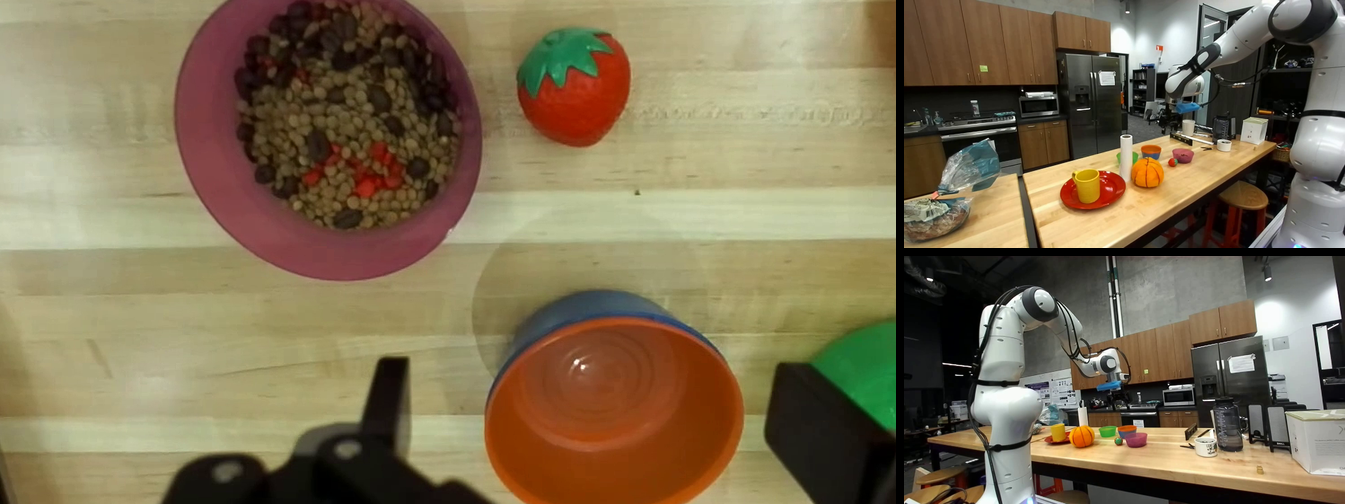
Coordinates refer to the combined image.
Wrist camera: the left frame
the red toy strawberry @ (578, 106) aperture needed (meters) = 0.044
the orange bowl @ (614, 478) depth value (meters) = 0.345
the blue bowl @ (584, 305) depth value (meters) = 0.310
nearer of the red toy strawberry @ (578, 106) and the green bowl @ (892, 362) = red toy strawberry
